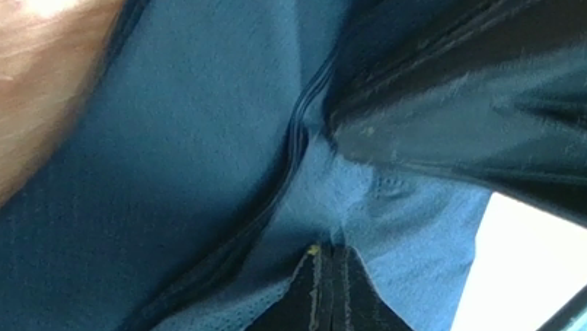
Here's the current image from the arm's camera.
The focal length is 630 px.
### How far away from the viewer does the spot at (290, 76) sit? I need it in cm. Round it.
Estimated at 11 cm.

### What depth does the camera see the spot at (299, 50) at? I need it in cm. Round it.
Somewhere near 11 cm.

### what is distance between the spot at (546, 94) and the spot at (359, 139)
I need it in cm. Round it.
Straight line: 4 cm.

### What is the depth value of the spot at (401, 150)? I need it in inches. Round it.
I'd estimate 5 in.

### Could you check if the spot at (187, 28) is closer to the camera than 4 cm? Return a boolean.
False

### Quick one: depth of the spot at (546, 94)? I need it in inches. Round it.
Its depth is about 4 in.

